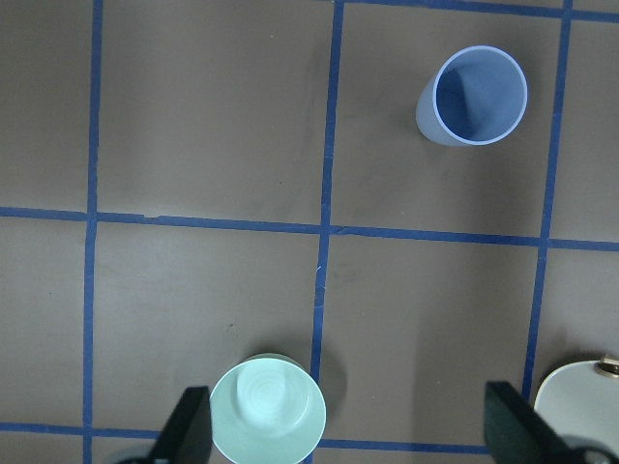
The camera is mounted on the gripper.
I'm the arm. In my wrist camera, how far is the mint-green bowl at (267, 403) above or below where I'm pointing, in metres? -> Looking through the wrist camera, the vertical separation between the gripper's forward line and the mint-green bowl is 0.160 meters down.
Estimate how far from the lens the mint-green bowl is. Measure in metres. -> The distance between the lens and the mint-green bowl is 0.487 meters.
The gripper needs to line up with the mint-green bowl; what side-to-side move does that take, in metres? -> The lateral offset of the mint-green bowl from the gripper fingertips is 0.062 meters left.
